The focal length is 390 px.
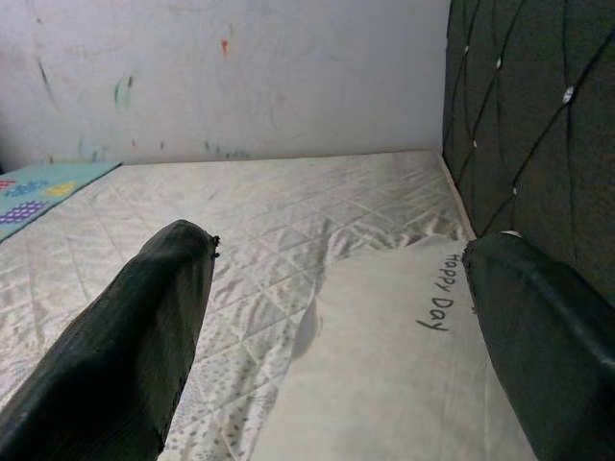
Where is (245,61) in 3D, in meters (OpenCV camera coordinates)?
(-0.214, -0.556, 1.330)

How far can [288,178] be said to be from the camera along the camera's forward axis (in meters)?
1.269

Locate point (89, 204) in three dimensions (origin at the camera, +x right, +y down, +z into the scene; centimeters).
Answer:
(-71.0, -7.1, 127.3)

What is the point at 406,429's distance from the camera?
0.337 meters

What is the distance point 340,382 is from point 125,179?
131.4cm

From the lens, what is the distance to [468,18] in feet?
2.987

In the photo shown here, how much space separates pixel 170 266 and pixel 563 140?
52.4 cm

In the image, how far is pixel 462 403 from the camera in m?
0.357

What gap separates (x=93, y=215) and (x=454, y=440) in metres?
1.181

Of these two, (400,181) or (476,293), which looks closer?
(476,293)

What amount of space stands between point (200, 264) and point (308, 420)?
1.080 feet

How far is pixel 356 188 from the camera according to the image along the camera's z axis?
3.761ft

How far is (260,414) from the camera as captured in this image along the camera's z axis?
1.827 ft

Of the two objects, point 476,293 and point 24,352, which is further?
point 24,352

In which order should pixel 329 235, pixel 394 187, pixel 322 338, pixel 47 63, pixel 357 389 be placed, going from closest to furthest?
pixel 357 389
pixel 322 338
pixel 329 235
pixel 394 187
pixel 47 63

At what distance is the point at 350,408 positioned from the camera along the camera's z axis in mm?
354

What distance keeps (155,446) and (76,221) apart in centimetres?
129.1

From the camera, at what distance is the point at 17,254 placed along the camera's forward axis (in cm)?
103.9

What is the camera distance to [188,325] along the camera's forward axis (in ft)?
0.276

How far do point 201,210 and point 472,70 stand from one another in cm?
78.5

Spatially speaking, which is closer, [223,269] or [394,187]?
[223,269]

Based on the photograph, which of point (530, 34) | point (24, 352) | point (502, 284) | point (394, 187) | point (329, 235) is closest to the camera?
point (502, 284)

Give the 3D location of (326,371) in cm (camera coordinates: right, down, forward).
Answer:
(1.8, 15.1, 40.9)
